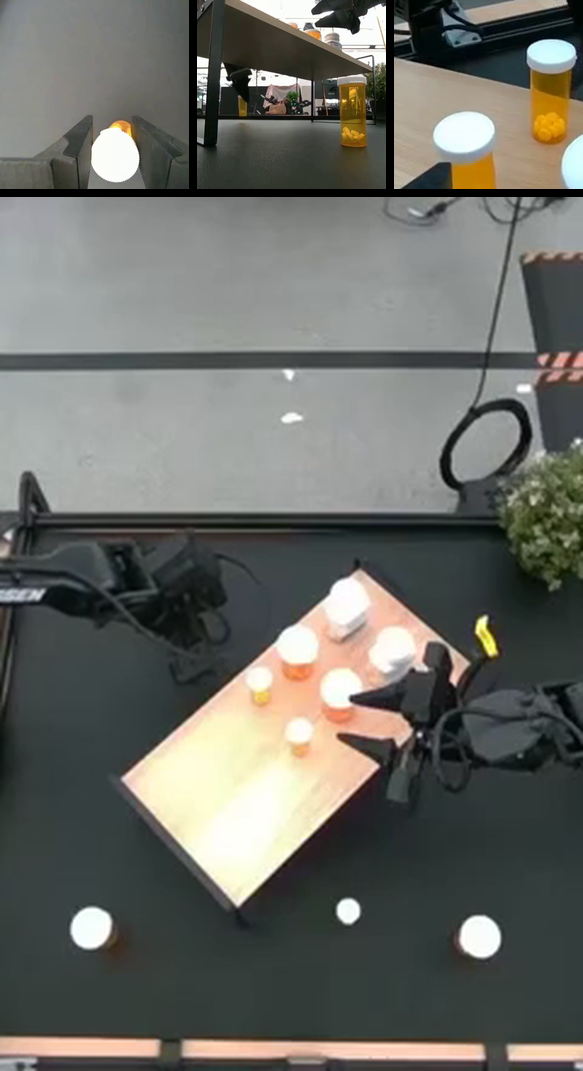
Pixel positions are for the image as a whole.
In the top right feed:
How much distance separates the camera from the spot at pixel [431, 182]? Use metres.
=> Around 0.088 m.
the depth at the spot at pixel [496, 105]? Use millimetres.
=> Depth: 266 mm.
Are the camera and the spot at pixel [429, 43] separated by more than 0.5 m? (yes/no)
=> Yes.
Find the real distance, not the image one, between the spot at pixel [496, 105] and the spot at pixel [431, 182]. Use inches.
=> Best guess: 7.1 in.
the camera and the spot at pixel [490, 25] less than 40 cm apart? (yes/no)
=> No.
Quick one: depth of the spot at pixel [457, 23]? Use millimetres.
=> Around 631 mm.
